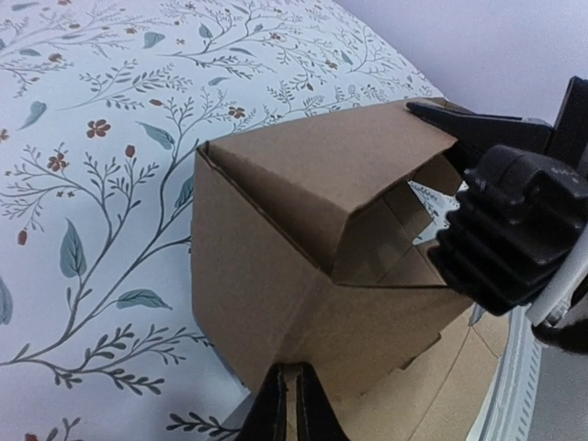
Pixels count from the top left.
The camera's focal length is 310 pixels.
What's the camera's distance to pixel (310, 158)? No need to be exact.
~0.08 m.
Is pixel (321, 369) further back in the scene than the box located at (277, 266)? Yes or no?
Yes.
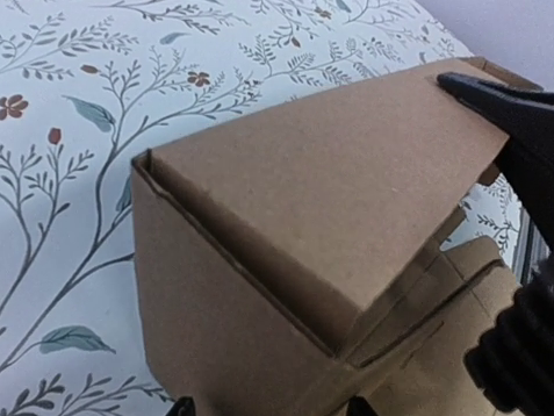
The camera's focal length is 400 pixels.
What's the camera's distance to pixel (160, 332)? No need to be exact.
~0.10 m.
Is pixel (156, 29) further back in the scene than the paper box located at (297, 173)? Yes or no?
Yes.
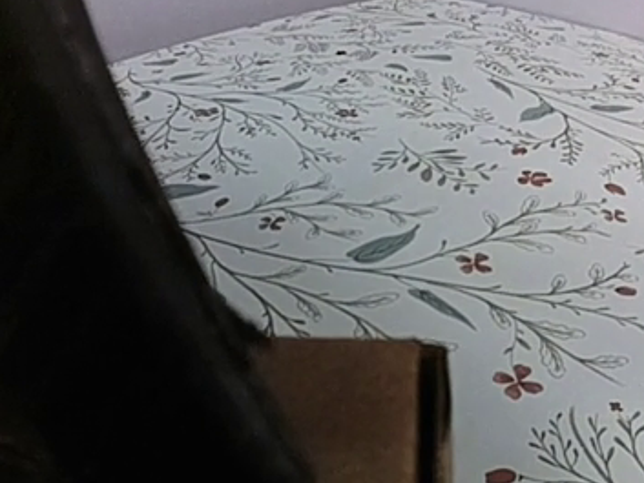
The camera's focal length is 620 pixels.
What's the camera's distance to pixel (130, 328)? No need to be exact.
~0.03 m.
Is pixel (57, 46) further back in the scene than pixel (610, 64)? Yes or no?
No.
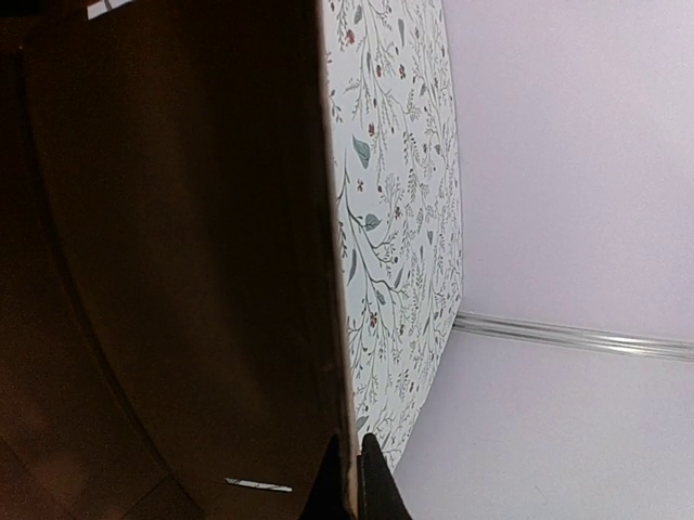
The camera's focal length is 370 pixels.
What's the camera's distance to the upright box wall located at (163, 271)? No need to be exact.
~0.10 m.
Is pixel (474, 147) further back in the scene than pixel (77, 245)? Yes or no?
Yes.
